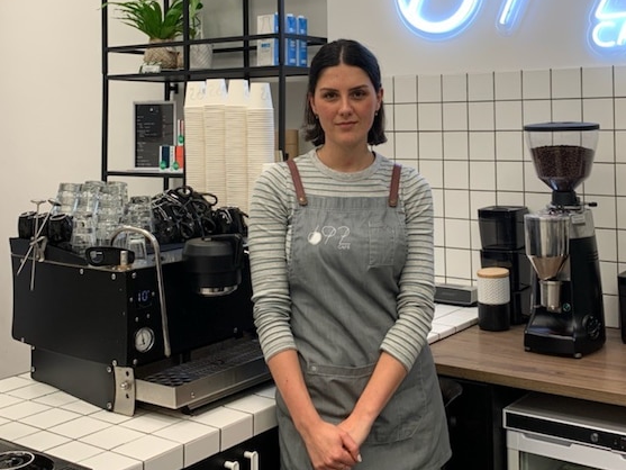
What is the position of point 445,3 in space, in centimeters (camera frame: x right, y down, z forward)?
(46, -81, 282)

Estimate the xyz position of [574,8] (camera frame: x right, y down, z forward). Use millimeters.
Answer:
(833, -721, 2543)

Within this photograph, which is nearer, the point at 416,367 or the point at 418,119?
the point at 416,367

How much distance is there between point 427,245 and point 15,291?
1.02m

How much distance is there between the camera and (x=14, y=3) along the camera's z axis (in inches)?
171

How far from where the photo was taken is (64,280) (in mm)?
1881

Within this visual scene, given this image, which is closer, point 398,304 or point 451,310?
point 398,304

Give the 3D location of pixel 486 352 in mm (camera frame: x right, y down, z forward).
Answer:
(483, 328, 2284)

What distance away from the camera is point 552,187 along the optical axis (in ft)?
7.73

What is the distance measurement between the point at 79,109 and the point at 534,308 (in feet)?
8.70

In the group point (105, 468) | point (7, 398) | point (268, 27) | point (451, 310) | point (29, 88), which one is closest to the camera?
point (105, 468)

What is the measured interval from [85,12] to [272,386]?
2.67 meters

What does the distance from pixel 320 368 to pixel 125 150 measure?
2.51 m

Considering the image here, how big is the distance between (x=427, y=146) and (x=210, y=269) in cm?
134

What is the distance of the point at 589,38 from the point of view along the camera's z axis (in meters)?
2.52

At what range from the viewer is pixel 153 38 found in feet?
11.4

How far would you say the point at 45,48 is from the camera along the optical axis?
4.22m

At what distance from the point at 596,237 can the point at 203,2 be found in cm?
208

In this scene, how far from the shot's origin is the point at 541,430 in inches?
80.9

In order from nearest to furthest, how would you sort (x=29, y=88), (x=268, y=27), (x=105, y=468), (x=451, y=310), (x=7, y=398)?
(x=105, y=468), (x=7, y=398), (x=451, y=310), (x=268, y=27), (x=29, y=88)

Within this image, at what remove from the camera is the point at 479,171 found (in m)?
2.81

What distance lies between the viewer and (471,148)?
2819 mm
